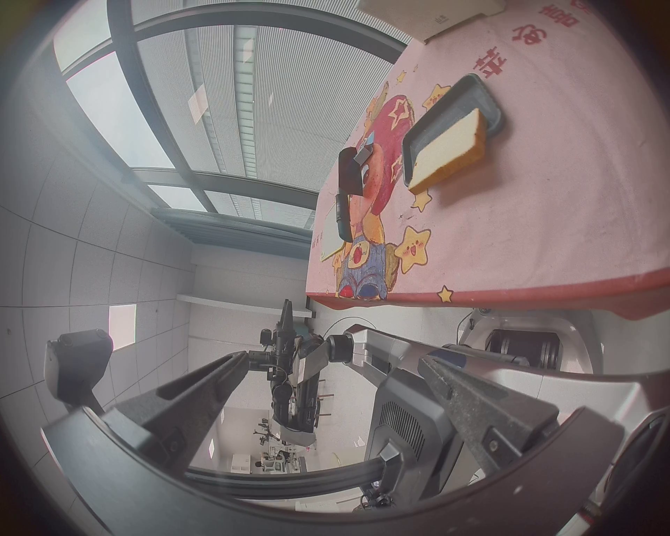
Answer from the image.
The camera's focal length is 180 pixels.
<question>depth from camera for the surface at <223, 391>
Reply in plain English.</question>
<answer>About 6.5 centimetres from the camera.</answer>
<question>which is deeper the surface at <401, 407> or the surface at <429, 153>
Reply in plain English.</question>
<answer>Probably the surface at <401, 407>.</answer>
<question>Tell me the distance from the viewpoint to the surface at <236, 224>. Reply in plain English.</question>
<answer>Depth: 213.2 centimetres.</answer>
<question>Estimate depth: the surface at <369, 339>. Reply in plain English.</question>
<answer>About 46.4 centimetres.</answer>
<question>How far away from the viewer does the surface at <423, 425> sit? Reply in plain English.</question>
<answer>16.6 centimetres from the camera.</answer>
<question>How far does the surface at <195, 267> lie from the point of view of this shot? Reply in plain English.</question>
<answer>329.2 centimetres, roughly.</answer>
